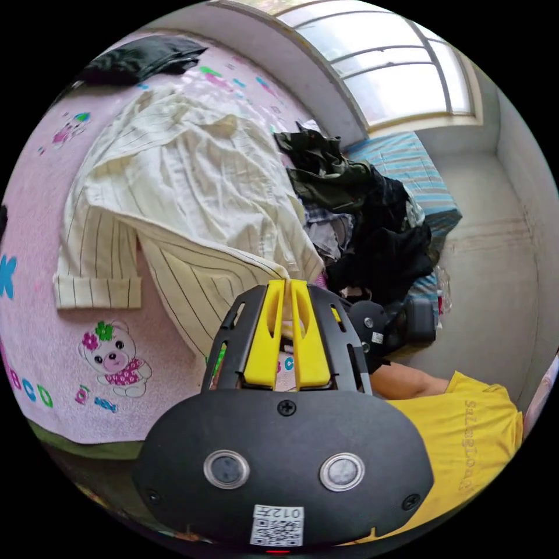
Of pixel x=349, y=241 and pixel x=208, y=219, the one nearer the lens is pixel x=208, y=219.
Seen from the camera, pixel x=310, y=231 lies at a depth of 0.555 metres.
Measured in 3D, the distance from pixel x=342, y=189 to pixel x=349, y=241 is 0.209 metres.
By my estimate, pixel x=342, y=189 is 0.527 metres from the camera.
The range from the camera to pixel x=317, y=179 is 0.525 metres.
